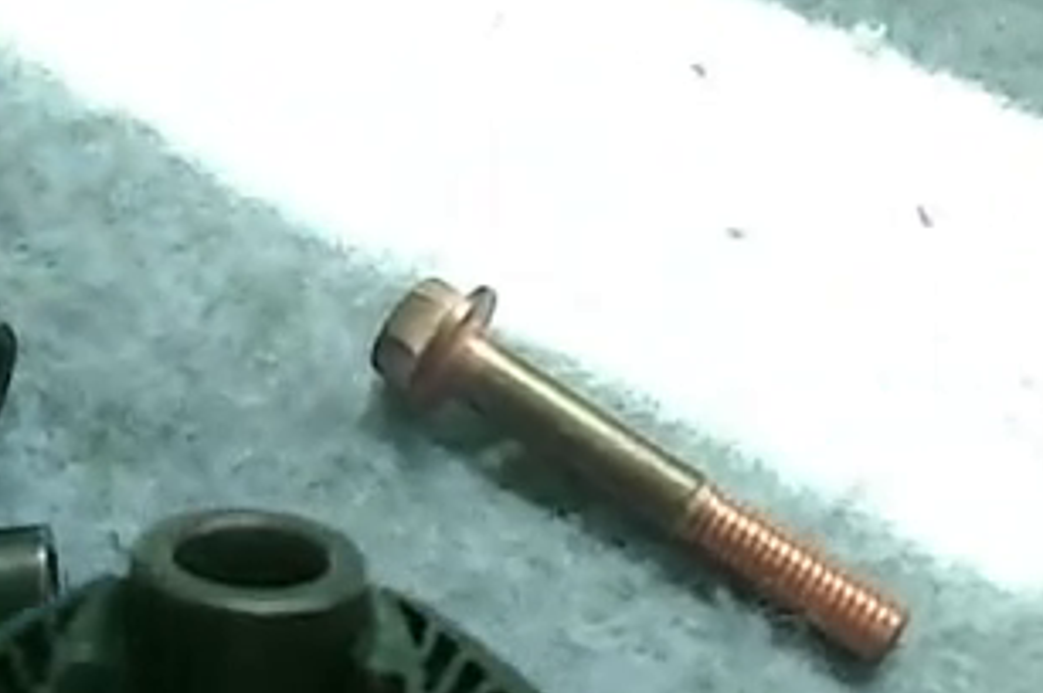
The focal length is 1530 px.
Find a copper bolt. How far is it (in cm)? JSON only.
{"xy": [436, 354], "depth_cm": 20.2}
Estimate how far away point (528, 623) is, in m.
0.19
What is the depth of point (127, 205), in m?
0.23
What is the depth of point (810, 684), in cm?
18.9
